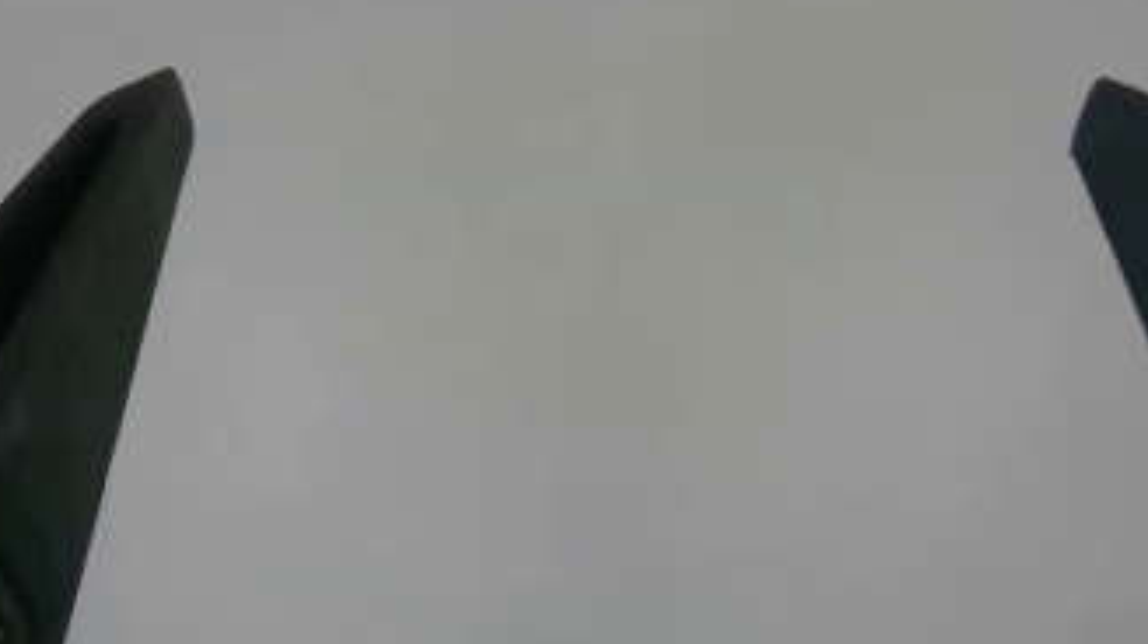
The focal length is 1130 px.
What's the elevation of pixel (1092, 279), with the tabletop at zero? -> Its height is 0.0 cm.
